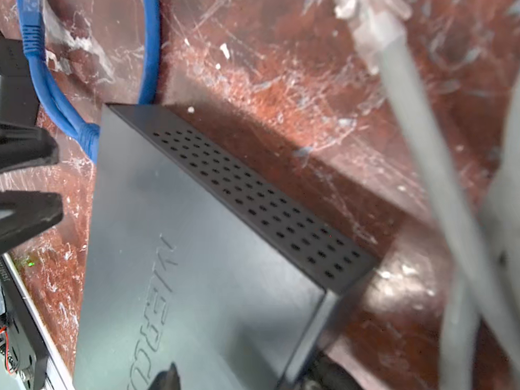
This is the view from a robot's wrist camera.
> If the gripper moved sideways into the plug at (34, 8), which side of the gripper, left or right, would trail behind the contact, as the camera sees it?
right
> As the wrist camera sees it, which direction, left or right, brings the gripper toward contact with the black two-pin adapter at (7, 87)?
left
